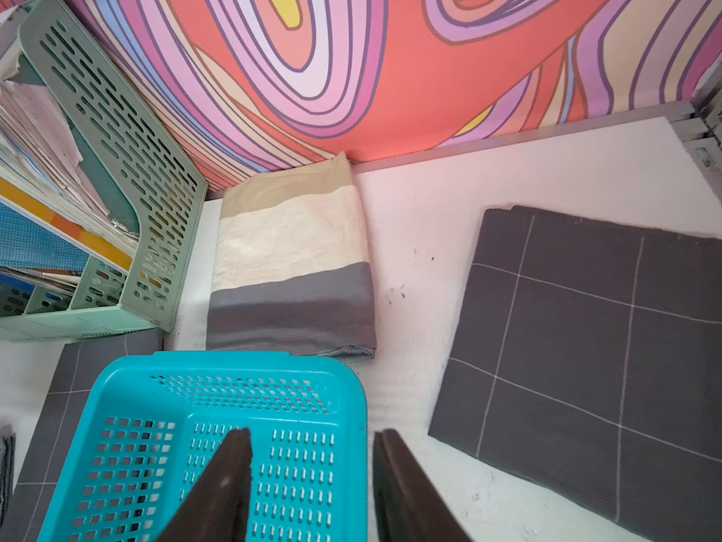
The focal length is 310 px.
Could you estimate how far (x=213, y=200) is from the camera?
20.72 inches

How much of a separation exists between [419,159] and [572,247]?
0.213 meters

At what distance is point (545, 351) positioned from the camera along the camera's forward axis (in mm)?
316

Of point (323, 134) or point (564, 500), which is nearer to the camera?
point (564, 500)

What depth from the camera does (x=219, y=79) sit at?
0.388 m

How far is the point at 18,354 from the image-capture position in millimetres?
412

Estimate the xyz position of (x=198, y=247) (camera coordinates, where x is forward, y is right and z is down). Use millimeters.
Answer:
(458, -260, -35)

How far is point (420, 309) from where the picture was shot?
0.356 meters

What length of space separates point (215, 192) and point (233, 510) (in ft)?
1.818

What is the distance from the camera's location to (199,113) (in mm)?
423

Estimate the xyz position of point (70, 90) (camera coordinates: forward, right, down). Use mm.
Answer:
(298, -321, -186)

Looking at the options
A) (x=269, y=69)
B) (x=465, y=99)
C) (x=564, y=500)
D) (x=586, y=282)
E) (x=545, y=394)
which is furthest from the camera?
(x=465, y=99)

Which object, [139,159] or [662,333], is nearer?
[662,333]

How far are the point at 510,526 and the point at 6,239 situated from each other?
1.893ft

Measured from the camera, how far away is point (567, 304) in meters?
0.330

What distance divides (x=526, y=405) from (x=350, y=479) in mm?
180

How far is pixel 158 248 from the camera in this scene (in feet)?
1.298
